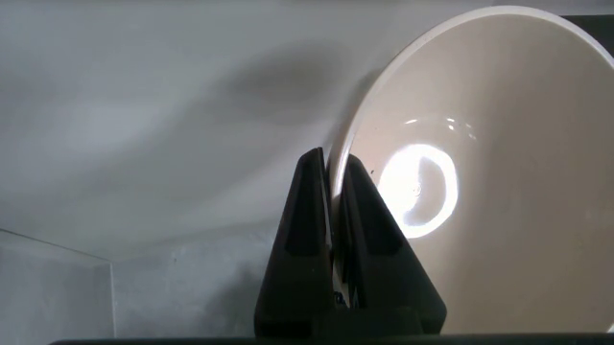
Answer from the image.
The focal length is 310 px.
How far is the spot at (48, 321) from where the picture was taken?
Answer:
0.437m
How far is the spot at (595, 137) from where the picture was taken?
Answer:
0.142m
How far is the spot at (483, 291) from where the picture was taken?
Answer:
0.155m
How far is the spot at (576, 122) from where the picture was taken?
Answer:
0.144m
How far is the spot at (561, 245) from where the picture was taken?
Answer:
0.152m
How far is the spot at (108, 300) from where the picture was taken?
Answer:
0.667m
